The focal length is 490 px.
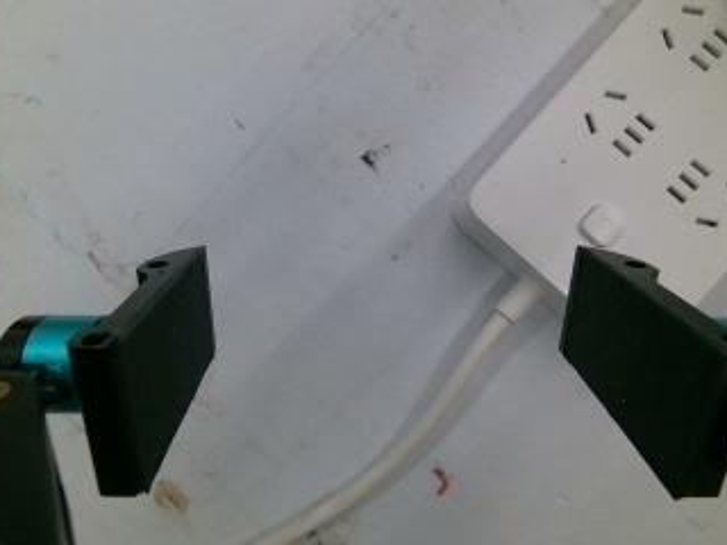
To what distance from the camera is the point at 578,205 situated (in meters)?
0.178

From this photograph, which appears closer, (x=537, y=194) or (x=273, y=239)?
(x=537, y=194)

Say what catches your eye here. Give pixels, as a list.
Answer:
- white power cord (432, 421)

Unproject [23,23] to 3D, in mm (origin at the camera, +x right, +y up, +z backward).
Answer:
(-154, 113, -216)

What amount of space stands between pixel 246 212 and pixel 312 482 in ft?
0.379

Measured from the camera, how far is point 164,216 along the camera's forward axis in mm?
209

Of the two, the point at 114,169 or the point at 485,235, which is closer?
the point at 485,235

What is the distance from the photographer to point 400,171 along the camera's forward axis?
8.25 inches

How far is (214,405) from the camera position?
0.667 feet

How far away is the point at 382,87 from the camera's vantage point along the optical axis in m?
0.213

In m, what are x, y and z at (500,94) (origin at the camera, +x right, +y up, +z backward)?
(0.059, 0.076, -0.212)

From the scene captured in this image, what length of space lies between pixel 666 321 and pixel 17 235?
0.786ft

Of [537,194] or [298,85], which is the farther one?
[298,85]

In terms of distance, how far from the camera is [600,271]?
100 mm

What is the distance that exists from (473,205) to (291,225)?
7.6cm

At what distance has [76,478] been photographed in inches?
7.96

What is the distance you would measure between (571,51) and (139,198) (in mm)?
198

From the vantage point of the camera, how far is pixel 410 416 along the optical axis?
7.94 inches
